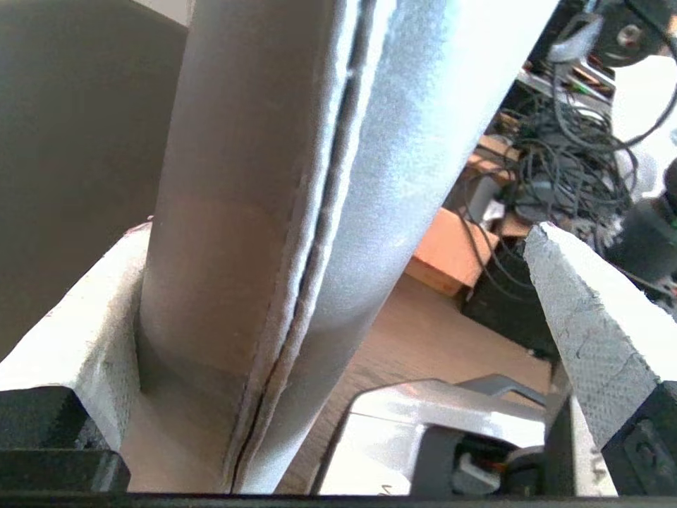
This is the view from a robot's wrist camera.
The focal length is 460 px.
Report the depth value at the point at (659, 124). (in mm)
846 mm
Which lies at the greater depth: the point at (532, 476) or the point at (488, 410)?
the point at (488, 410)
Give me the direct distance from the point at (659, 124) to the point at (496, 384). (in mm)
565 mm
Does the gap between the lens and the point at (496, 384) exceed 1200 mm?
nope
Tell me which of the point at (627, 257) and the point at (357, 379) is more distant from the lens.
the point at (357, 379)
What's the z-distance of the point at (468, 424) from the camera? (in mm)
603 mm
